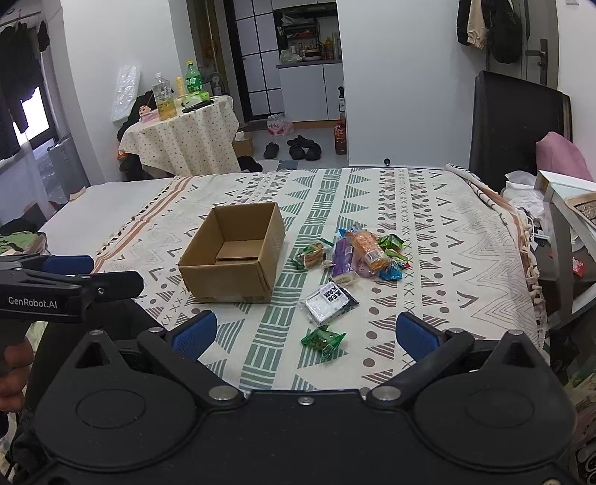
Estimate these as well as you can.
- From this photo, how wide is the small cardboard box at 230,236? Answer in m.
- 0.183 m
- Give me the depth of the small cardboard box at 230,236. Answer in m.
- 0.638 m
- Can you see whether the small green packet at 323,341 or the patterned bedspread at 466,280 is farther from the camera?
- the patterned bedspread
